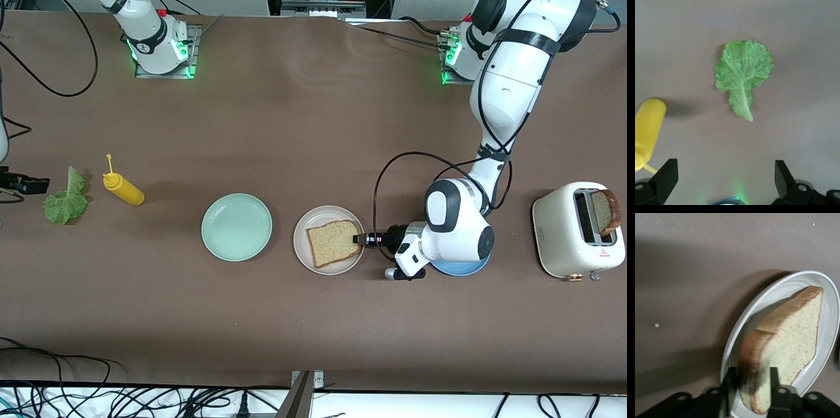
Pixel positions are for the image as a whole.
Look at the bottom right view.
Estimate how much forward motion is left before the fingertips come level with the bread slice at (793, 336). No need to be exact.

1 inch

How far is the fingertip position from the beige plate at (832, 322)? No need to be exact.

7 inches

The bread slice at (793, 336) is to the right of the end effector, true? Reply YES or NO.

YES

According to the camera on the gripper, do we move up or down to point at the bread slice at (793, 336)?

up

